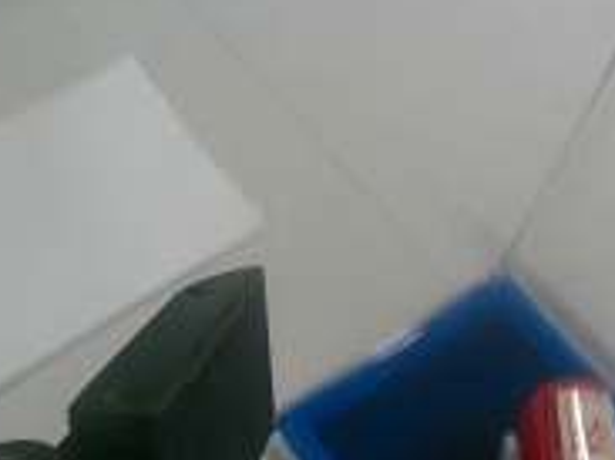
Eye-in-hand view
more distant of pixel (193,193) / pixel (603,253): pixel (193,193)
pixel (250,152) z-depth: 28.4 centimetres
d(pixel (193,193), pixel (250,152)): 2.6 centimetres
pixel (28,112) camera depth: 31.0 centimetres
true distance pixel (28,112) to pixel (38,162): 2.8 centimetres
